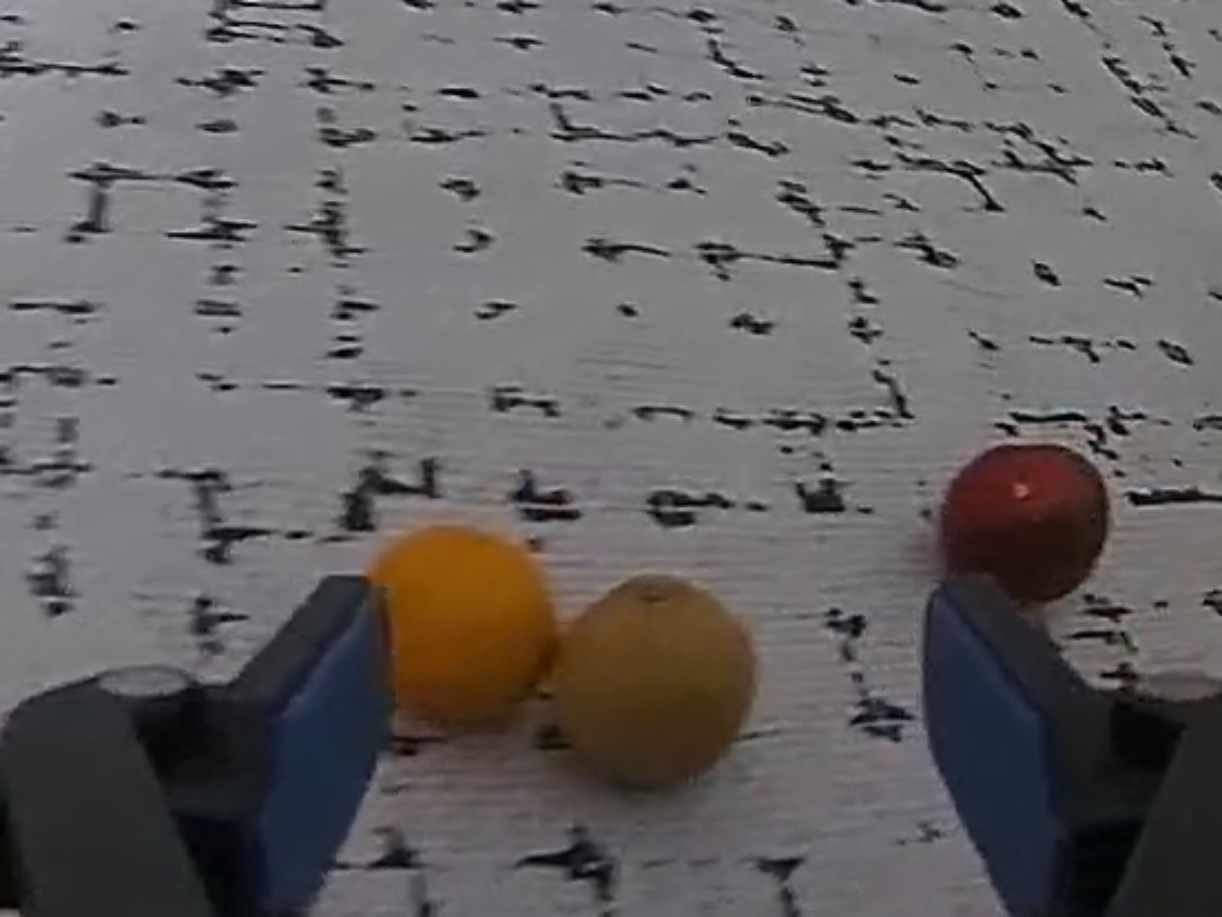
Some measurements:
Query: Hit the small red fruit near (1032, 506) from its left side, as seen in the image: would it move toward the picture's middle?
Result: No
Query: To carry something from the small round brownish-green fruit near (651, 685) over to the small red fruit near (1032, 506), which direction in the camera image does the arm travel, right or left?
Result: Right
